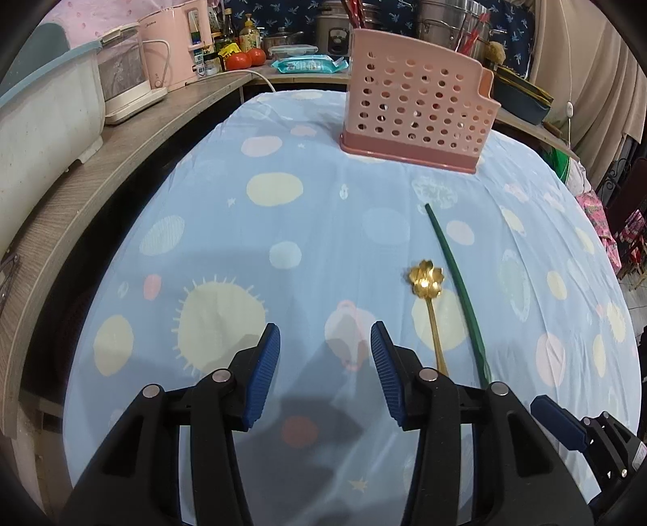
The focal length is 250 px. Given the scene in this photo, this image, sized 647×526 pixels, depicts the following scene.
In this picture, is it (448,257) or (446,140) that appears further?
(446,140)

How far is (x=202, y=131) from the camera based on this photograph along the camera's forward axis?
0.34 metres

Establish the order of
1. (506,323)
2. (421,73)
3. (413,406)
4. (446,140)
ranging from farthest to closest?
1. (446,140)
2. (421,73)
3. (506,323)
4. (413,406)

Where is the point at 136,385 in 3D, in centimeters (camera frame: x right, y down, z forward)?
(-12.0, 7.9, 11.1)

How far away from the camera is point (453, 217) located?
0.21 meters

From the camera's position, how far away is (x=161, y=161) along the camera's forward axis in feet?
0.86

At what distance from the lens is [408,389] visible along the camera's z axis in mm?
72

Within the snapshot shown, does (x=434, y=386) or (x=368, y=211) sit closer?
(x=434, y=386)

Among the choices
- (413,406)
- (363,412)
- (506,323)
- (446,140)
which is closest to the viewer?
(413,406)

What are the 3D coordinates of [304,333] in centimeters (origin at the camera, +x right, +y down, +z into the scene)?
(-1.2, 4.2, 14.3)

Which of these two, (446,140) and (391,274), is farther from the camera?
(446,140)

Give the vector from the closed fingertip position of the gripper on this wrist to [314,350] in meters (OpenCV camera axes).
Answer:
(-0.005, 0.016, 0.007)

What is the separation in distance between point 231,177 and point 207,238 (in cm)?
8.2

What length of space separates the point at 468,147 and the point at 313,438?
0.33 metres

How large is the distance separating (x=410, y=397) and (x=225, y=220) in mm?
185

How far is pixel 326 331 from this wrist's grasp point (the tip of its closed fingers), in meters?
0.02

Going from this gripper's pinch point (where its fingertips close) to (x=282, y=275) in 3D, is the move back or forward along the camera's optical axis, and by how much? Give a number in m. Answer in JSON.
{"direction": "forward", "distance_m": 0.036}

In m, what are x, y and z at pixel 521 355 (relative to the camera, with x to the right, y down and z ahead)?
(0.146, 0.069, 0.132)

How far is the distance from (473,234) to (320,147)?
19.1cm

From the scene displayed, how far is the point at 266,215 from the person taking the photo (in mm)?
199

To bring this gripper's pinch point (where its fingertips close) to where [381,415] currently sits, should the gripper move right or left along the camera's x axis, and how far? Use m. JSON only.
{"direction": "right", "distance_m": 0.032}

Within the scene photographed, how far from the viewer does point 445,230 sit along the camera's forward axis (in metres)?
0.20

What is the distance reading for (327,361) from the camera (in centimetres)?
13.4

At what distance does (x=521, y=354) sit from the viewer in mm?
132

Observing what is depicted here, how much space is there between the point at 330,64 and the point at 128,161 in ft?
1.86

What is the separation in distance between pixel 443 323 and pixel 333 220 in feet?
0.38

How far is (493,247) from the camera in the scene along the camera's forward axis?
0.629 feet
